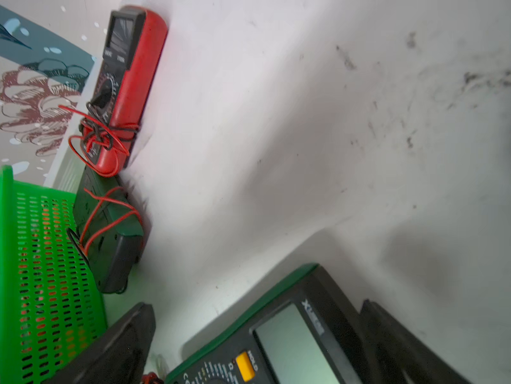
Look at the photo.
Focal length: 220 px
(1) After a quarter turn to the right, which edge would the red multimeter at pixel (137, 32) be closer to, the bottom or top?
Solution: Top.
(2) Of right or left, which half of the picture lacks the red multimeter at pixel (137, 32)?
Solution: Right.
